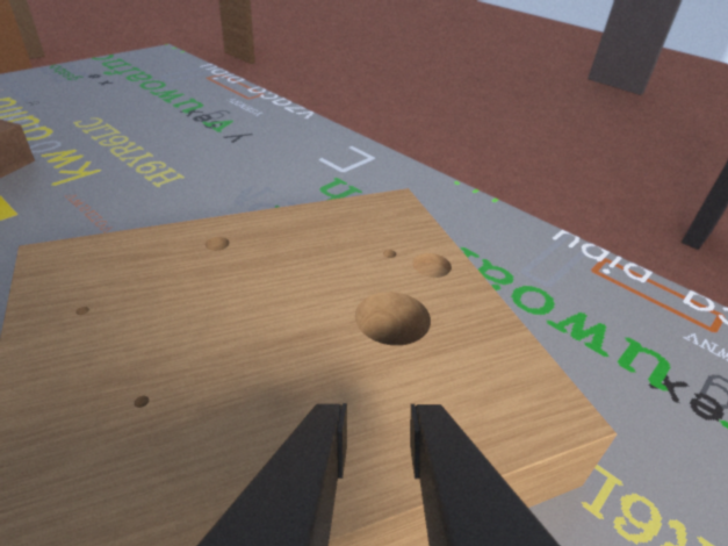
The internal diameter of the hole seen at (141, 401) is 0.5 cm.
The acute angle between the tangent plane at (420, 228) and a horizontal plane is 0°.
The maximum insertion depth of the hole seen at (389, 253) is 0.4 cm.
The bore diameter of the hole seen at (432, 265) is 1.8 cm.
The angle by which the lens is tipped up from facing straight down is 51°.
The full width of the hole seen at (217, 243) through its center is 1.1 cm.
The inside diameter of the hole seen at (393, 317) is 3.1 cm.
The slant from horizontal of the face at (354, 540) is 90°.
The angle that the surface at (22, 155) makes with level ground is 90°.
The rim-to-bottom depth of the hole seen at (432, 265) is 0.6 cm.
